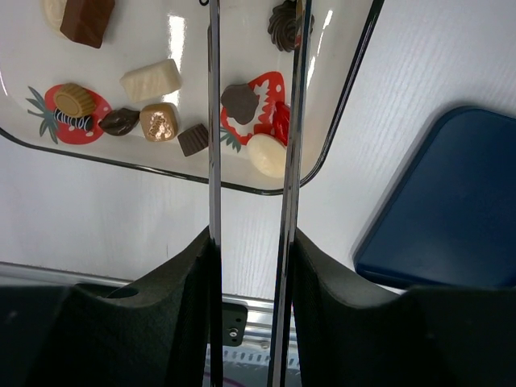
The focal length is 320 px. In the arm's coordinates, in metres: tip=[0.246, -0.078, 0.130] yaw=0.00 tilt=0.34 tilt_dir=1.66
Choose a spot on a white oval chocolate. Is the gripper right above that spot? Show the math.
White oval chocolate: at (268, 155)
Where the gripper would land: (257, 150)
Offset right in the image ≈ 0.009 m
Offset up in the image ≈ -0.003 m
Image right, in the arm's axes = (cos(yaw), sin(yaw)) = (cos(0.00), sin(0.00)) = (1.000, 0.000)
Image up, in the arm's axes = (-sin(yaw), cos(yaw)) = (0.000, 1.000)
Move = offset right · image right + offset up · image up = 0.009 · (1.000, 0.000) + (-0.003) · (0.000, 1.000) = (0.009, -0.003) m
Target = tip + move = (0.246, -0.078) + (0.009, -0.003) = (0.255, -0.081) m
Length of the move = √(0.009² + (-0.003)²) = 0.009 m
Lined up (within 0.02 m)? 0.009 < 0.02, so yes
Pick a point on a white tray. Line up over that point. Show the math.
White tray: at (324, 81)
Where the gripper would land: (257, 150)
Offset right in the image ≈ 0.047 m
Offset up in the image ≈ 0.049 m
Image right, in the arm's axes = (cos(yaw), sin(yaw)) = (cos(0.00), sin(0.00)) = (1.000, 0.000)
Image up, in the arm's axes = (-sin(yaw), cos(yaw)) = (0.000, 1.000)
Move = offset right · image right + offset up · image up = 0.047 · (1.000, 0.000) + 0.049 · (0.000, 1.000) = (0.047, 0.049) m
Target = tip + move = (0.246, -0.078) + (0.047, 0.049) = (0.293, -0.029) m
Length of the move = √(0.047² + 0.049²) = 0.068 m
Lined up already (within 0.02 m)? 0.068 ≥ 0.02, so no
